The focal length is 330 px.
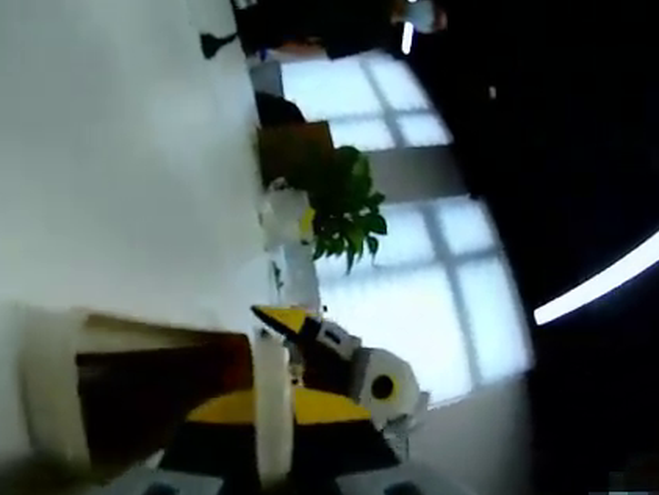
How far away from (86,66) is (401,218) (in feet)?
9.620

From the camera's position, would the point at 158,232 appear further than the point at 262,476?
Yes

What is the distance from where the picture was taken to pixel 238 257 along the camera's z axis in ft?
1.453

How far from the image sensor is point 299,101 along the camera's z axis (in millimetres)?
3465

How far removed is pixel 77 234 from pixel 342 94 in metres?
3.859

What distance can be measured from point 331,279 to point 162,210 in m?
2.523

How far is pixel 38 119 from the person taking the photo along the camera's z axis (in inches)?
2.88

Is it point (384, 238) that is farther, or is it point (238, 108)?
point (384, 238)

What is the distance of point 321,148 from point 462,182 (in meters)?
2.530

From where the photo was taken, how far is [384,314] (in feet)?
8.517

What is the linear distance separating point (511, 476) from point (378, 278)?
2.293 meters

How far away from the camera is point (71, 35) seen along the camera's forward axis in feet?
0.282

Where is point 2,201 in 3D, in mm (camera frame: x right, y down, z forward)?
(-91, -13, 57)

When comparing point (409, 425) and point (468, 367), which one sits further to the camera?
point (468, 367)

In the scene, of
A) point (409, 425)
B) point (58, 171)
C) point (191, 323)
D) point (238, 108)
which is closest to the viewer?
point (58, 171)

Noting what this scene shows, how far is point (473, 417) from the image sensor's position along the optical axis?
2.285 metres

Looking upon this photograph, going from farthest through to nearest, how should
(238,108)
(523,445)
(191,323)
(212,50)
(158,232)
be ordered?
(523,445), (238,108), (212,50), (191,323), (158,232)

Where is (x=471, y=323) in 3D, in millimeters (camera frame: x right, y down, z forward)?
(1238, 640, 2587)

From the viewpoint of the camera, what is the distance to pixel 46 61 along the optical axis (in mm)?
73

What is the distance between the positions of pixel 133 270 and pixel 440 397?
2.699m

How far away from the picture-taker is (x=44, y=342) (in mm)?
70

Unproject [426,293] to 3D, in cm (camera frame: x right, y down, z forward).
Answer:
(82.4, 38.4, 267.4)

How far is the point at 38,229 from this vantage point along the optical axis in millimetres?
74
